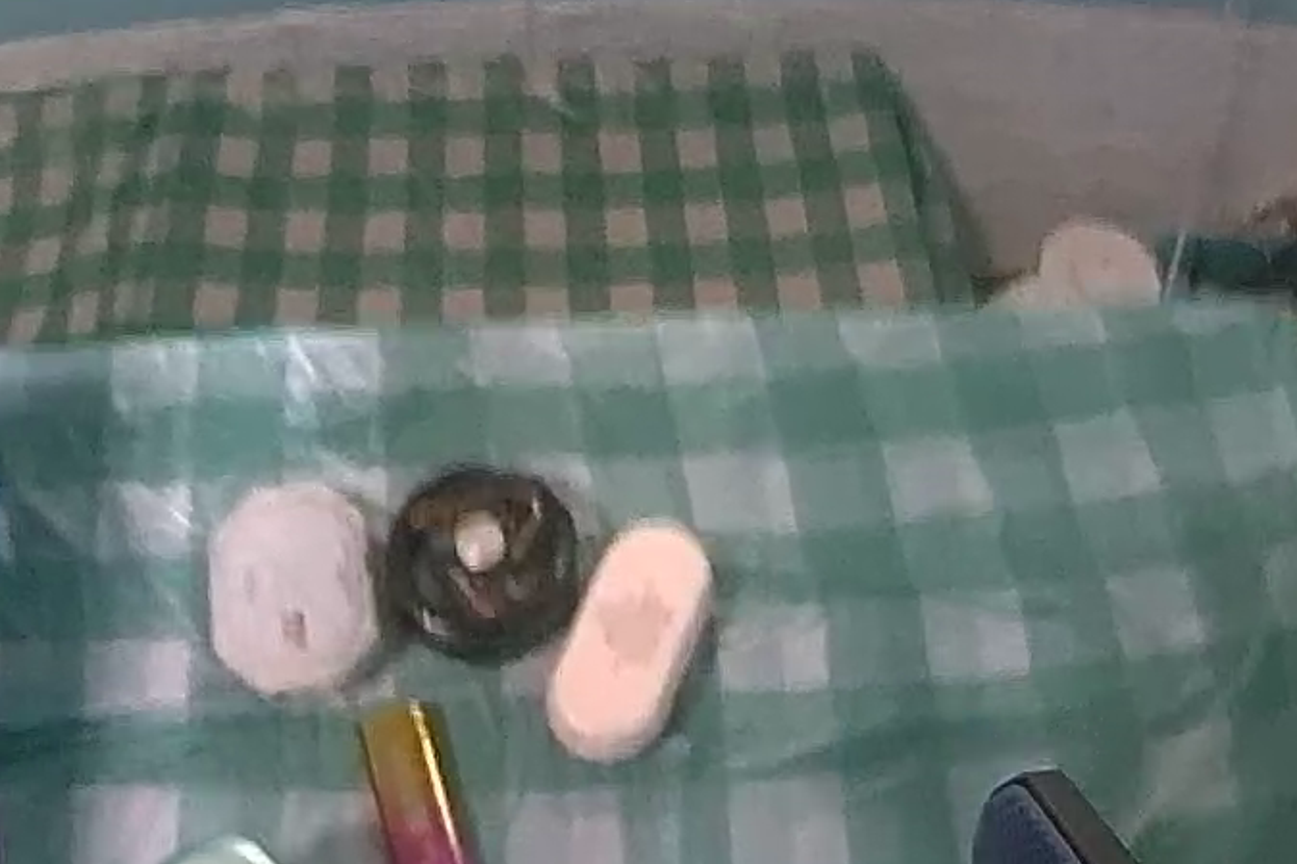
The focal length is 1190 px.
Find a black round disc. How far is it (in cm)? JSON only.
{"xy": [483, 539], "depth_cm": 35.5}
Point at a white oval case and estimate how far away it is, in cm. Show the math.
Pixel: (628, 643)
Endpoints: (582, 757), (682, 526)
Span in the image = √((682 - 582)² + (757 - 526)²) = 252 px
True span ≈ 7.5 cm
Distance = focal length · true span / span in the image = 1190 · 7.5 / 252 = 35.4 cm
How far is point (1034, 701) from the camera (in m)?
0.341
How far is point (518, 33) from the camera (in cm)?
91.7
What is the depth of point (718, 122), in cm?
88.3
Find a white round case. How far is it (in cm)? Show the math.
Pixel: (291, 587)
Endpoints: (209, 598), (371, 581)
Span in the image = √((371 - 209)² + (598 - 581)²) = 163 px
True span ≈ 5.1 cm
Distance = focal length · true span / span in the image = 1190 · 5.1 / 163 = 37.2 cm
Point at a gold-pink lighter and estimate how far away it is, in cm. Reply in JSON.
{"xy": [426, 836], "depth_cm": 33.1}
